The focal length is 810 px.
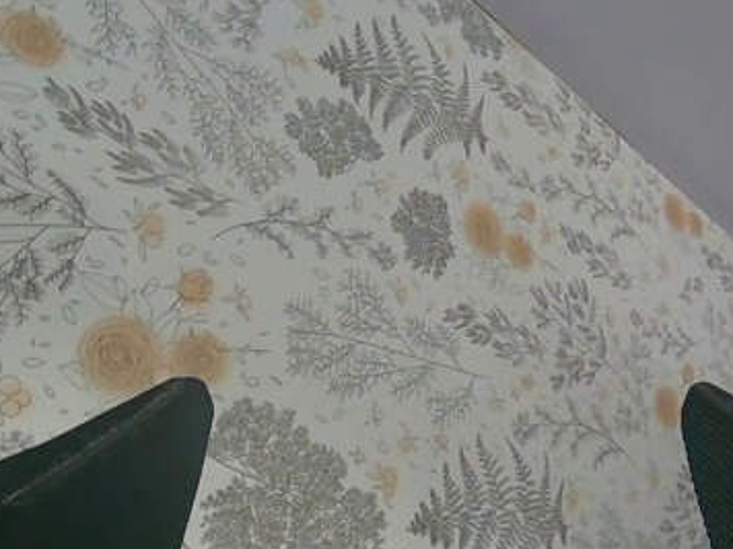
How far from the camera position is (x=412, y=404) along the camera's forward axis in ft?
1.69

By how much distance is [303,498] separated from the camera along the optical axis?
449 mm

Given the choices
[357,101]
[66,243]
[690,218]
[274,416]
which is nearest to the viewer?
[66,243]

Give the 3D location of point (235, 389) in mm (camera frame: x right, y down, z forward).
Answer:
(-69, 62, 438)

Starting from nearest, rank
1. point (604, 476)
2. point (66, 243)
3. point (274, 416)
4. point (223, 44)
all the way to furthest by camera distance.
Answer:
point (66, 243) < point (274, 416) < point (223, 44) < point (604, 476)

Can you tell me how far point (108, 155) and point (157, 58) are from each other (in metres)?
0.07

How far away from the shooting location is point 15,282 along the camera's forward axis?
380mm

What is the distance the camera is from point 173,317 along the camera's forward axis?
424mm

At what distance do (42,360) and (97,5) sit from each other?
0.19m

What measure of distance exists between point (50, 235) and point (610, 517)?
0.46 metres

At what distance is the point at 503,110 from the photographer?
637mm

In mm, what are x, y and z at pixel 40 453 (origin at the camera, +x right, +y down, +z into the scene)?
(-42, 23, 108)

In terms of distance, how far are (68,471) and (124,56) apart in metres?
0.38

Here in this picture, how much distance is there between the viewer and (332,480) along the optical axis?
0.46 meters

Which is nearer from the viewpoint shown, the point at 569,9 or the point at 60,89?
the point at 60,89

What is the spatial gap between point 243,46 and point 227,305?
158 mm

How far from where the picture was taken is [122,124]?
430 millimetres

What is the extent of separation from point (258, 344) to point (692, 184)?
545 mm

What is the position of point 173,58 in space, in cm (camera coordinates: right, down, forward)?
(-10.4, -11.8, 45.7)

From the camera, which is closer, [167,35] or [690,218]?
[167,35]

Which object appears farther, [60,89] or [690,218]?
[690,218]

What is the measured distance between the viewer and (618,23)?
0.66 m

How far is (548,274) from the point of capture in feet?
2.07
